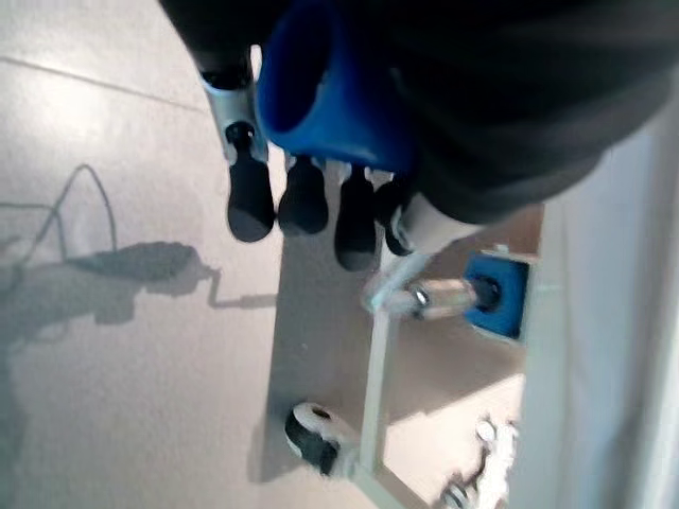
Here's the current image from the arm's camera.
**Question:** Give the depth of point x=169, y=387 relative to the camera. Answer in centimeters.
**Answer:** 50.6 cm.

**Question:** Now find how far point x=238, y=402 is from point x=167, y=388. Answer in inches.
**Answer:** 4.7 in.

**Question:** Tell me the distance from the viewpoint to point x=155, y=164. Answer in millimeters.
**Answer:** 467 mm.

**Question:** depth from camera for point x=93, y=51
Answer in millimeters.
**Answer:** 413 mm.

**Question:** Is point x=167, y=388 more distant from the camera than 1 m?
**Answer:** No.

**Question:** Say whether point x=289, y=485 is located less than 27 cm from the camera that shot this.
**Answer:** No.

